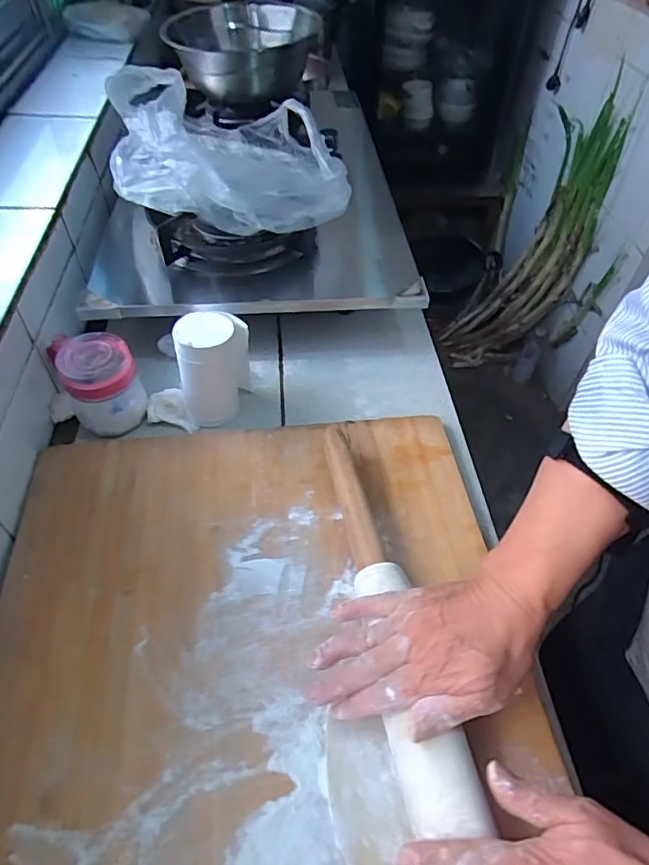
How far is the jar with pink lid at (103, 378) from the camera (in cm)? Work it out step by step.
Opposite edges: (81, 334), (124, 434)
True span ≈ 12.7 cm
Span in pixels = √((124 − 81)² + (434 − 334)²) = 109 px
Focal length ≈ 530 px
Depth = focal length × true span ÷ span in pixels = 530 × 12.7 ÷ 109 = 61.8 cm
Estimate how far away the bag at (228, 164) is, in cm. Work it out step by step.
Opposite edges: (121, 138), (351, 195)
True span ≈ 31.3 cm
Span in pixels = √((351 − 121)² + (195 − 138)²) = 237 px
Depth = focal length × true span ÷ span in pixels = 530 × 31.3 ÷ 237 = 70.0 cm
